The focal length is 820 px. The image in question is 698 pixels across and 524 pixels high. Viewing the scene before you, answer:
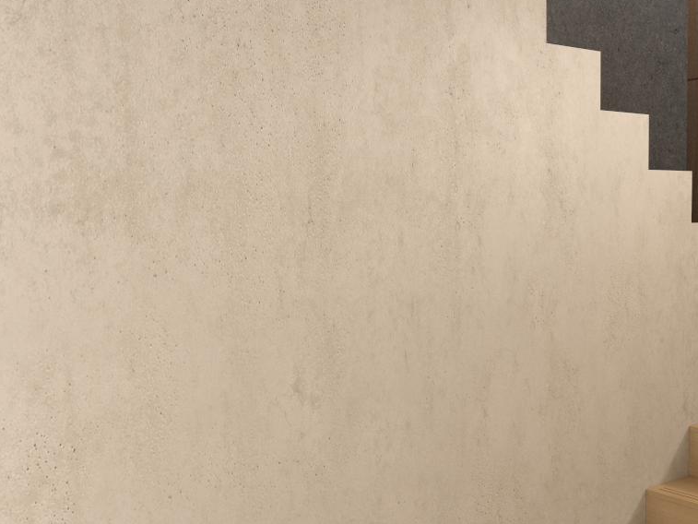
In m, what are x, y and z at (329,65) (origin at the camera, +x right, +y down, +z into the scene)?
(-0.05, -0.48, 2.01)

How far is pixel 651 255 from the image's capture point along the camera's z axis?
110 inches

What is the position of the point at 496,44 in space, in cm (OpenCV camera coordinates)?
(41, -61, 234)

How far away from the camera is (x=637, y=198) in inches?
108

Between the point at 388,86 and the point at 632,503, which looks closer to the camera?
the point at 388,86

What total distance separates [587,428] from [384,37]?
139 centimetres

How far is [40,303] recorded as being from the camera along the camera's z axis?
63.2 inches

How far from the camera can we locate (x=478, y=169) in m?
2.31

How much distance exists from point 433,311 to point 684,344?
1188 millimetres

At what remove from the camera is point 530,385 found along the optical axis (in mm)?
2463

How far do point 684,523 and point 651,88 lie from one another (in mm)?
2234

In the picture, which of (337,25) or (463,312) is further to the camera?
(463,312)

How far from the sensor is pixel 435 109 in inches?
87.1

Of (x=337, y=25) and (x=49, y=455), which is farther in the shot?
(x=337, y=25)

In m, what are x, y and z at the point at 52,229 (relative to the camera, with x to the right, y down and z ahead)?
(-0.60, -0.07, 1.62)

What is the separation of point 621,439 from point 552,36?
1.83 metres

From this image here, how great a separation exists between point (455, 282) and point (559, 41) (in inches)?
73.6

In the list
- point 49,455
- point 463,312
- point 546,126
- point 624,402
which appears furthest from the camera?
point 624,402

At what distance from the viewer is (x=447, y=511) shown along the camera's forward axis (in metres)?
2.28

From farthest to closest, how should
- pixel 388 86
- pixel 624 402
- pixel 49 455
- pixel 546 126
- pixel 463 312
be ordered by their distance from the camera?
pixel 624 402 → pixel 546 126 → pixel 463 312 → pixel 388 86 → pixel 49 455

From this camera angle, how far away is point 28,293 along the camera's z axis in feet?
5.22

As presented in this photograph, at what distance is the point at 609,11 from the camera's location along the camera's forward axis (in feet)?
12.8

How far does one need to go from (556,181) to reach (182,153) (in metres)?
1.23
